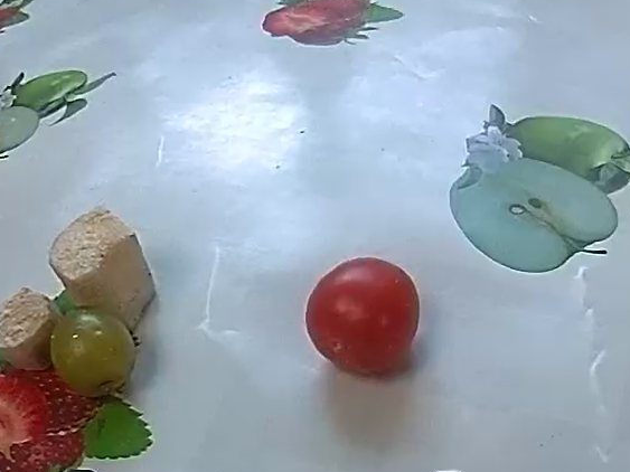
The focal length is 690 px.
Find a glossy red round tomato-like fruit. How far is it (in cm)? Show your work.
Position in the image: (363, 312)
Endpoints: (362, 257), (362, 374)
Span in the image = 374 − 257 = 117 px
Real span ≈ 3.2 cm
Distance = focal length × real span ÷ span in the image = 690 × 3.2 ÷ 117 = 18.9 cm
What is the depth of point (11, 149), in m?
0.32
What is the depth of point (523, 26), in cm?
30.8
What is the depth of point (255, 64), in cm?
32.3
